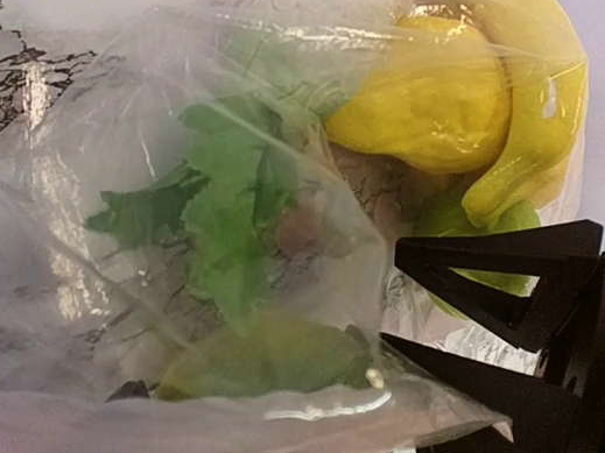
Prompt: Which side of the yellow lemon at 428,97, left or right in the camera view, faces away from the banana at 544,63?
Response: Left

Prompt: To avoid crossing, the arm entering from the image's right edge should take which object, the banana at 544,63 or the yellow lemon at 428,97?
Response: The banana

